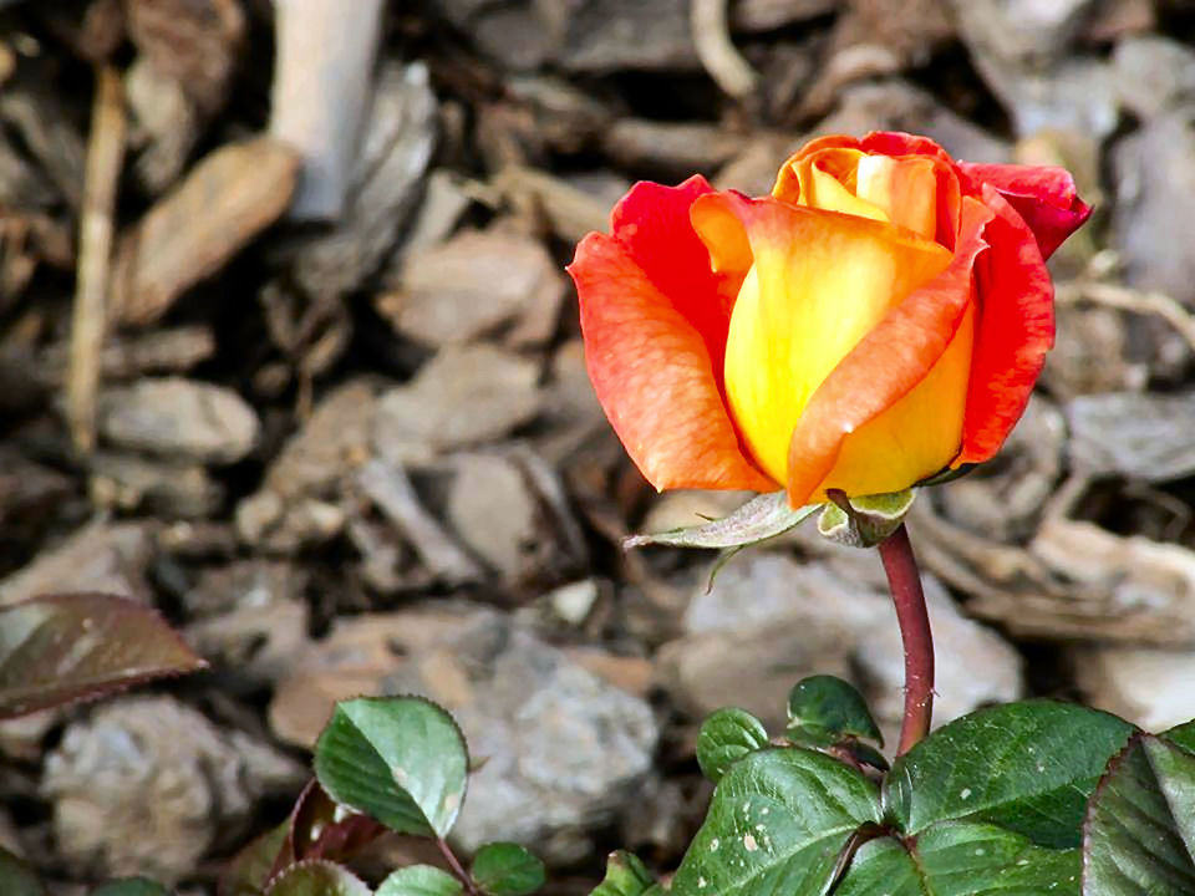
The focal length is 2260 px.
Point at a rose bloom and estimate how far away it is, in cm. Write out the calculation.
Location: (823, 316)
Edge pixels: (588, 365), (1084, 219)
Size in pixels = √((1084 − 588)² + (365 − 219)²) = 517 px
True size ≈ 6.1 cm
Distance = focal length × true size / size in pixels = 2260 × 6.1 / 517 = 26.7 cm
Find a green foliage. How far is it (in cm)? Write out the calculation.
Location: (1008, 770)
Edge pixels: (884, 795), (1128, 738)
Size in pixels = √((1128 − 884)² + (795 − 738)²) = 251 px
True size ≈ 2.9 cm
Distance = focal length × true size / size in pixels = 2260 × 2.9 / 251 = 26.1 cm
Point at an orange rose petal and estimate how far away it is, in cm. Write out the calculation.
Location: (884, 362)
Edge pixels: (787, 487), (991, 213)
Size in pixels = √((991 − 787)² + (487 − 213)²) = 342 px
True size ≈ 3.9 cm
Distance = focal length × true size / size in pixels = 2260 × 3.9 / 342 = 25.8 cm
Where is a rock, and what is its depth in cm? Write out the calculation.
Location: (494, 709)
Edge pixels: (323, 642), (640, 780)
Size in pixels = √((640 − 323)² + (780 − 642)²) = 346 px
True size ≈ 6.5 cm
Distance = focal length × true size / size in pixels = 2260 × 6.5 / 346 = 42.5 cm
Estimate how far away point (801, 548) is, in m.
0.490
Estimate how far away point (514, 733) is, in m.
0.416
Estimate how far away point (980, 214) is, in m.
0.256
